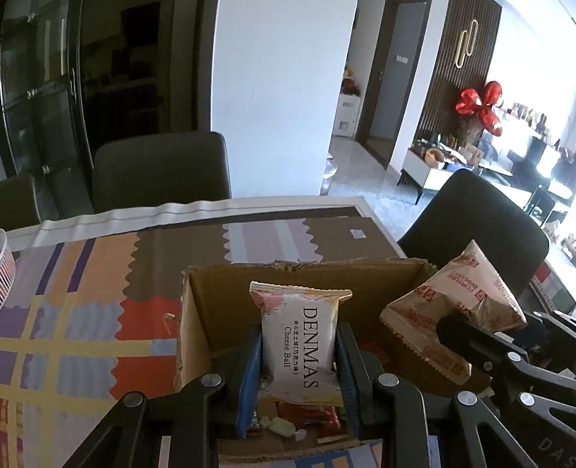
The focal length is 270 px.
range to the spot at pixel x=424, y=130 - 2117mm
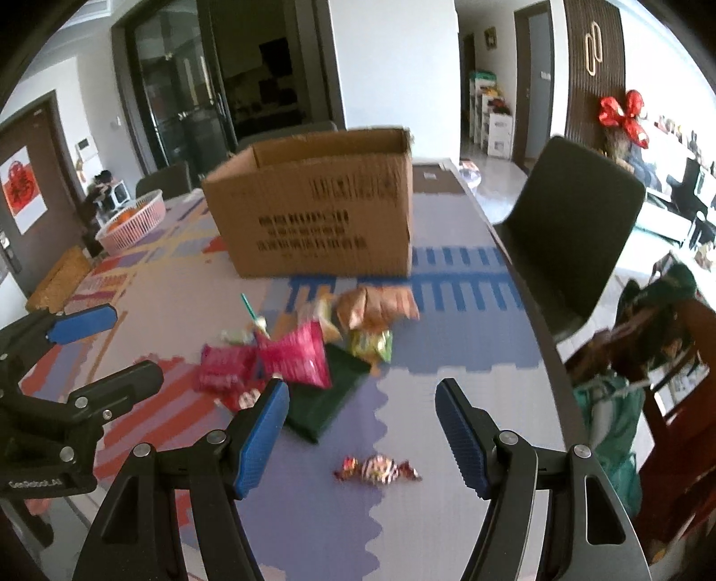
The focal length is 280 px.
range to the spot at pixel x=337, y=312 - 282mm
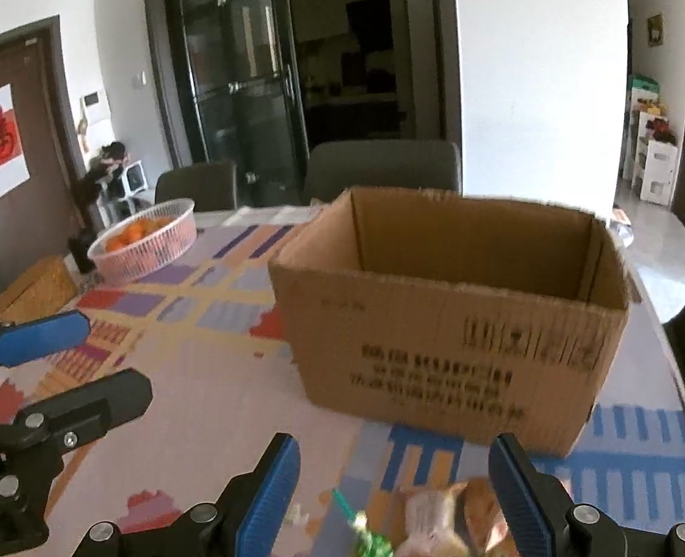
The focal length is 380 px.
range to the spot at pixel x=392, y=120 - 3226mm
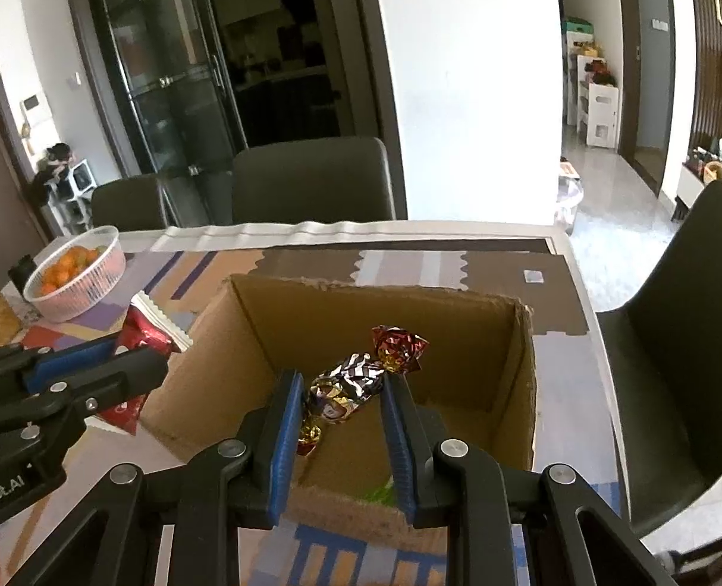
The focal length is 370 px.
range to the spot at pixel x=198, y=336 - 254mm
